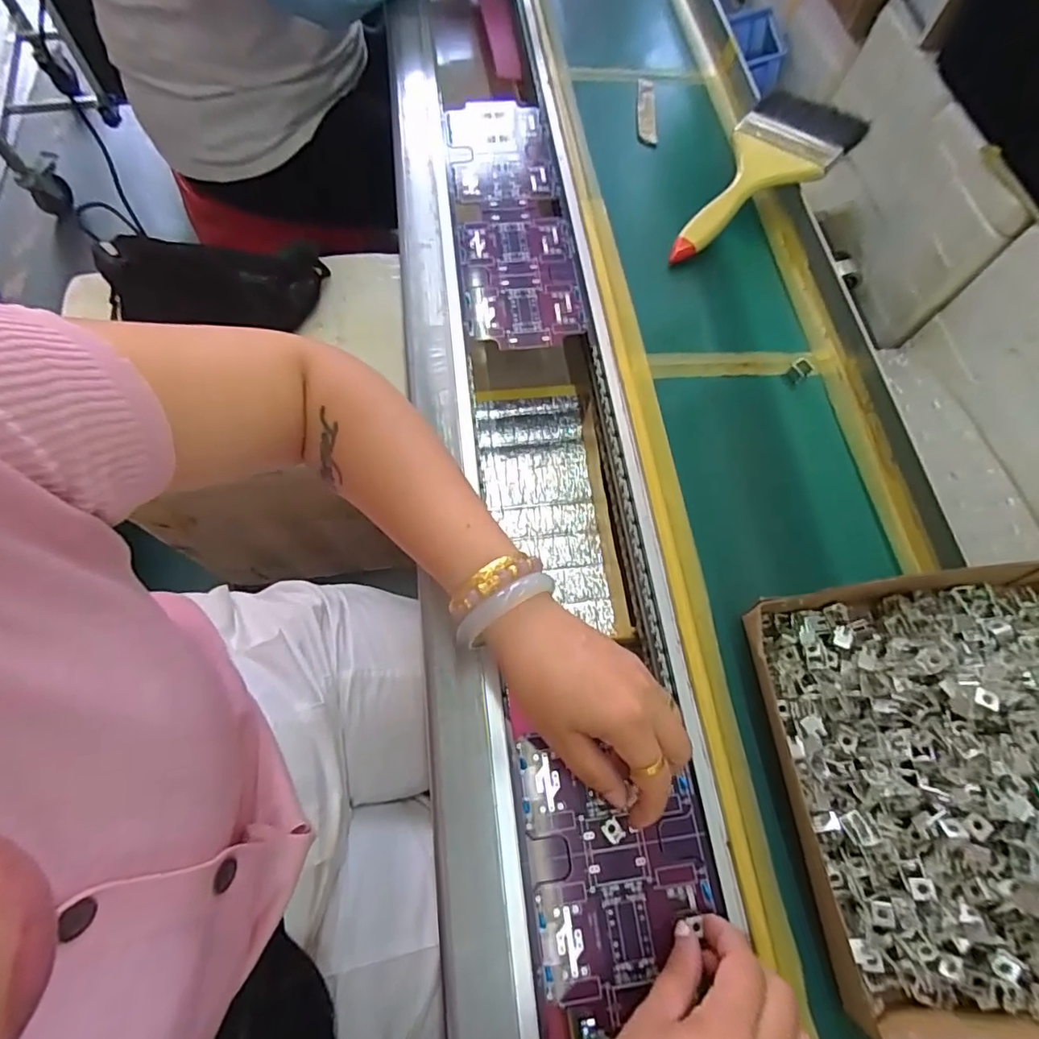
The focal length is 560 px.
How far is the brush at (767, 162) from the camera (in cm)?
50.4
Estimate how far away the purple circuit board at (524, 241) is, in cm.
53.4
